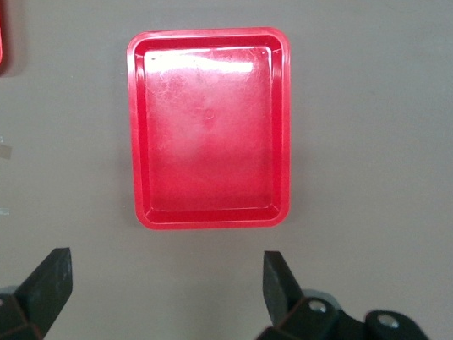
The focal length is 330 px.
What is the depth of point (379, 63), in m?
0.550
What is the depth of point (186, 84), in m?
0.557
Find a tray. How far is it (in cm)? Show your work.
Pixel: (211, 128)
Opposite edges: (207, 30), (214, 227)
Apparent span = sqrt((214 - 207)^2 + (227 - 30)^2) = 197 px
Actual span: about 32.7 cm
Distance from the camera = focal length * actual span / apparent span = 330 * 32.7 / 197 = 54.8 cm
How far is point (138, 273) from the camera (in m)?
0.604
